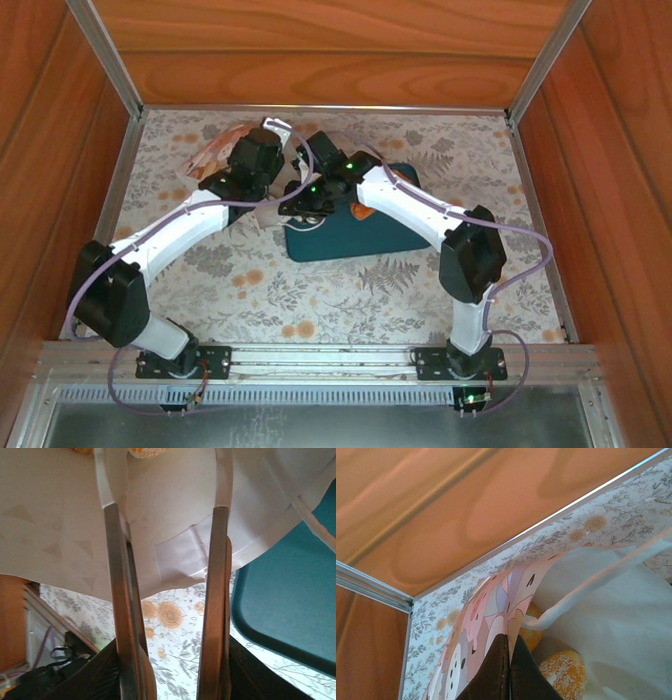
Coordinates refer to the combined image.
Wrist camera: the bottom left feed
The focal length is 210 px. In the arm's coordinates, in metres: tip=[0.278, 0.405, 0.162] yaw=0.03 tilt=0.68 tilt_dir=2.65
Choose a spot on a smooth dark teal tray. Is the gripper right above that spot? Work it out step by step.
Smooth dark teal tray: at (294, 600)
Where the gripper would land: (173, 644)
Gap right in the picture ≈ 0.039 m
Gap up in the picture ≈ -0.008 m, after correcting for the viewing angle (in raw pixels, the point is above the landing spot)
Picture right, in the arm's axes = (cos(yaw), sin(yaw)) = (cos(0.03), sin(0.03)) = (1.000, 0.030)
Picture up, in the arm's axes = (-sin(yaw), cos(yaw)) = (-0.030, 1.000)
Move = gap right · picture right + gap up · picture up = 0.039 · (1.000, 0.030) + (-0.008) · (-0.030, 1.000) = (0.039, -0.007) m
New position = tip + move = (0.278, 0.405) + (0.039, -0.007) = (0.317, 0.398) m
Length of the move = √(0.039² + (-0.007)²) = 0.040 m
Lined up (within 0.02 m)? 0.040 ≥ 0.02, so no
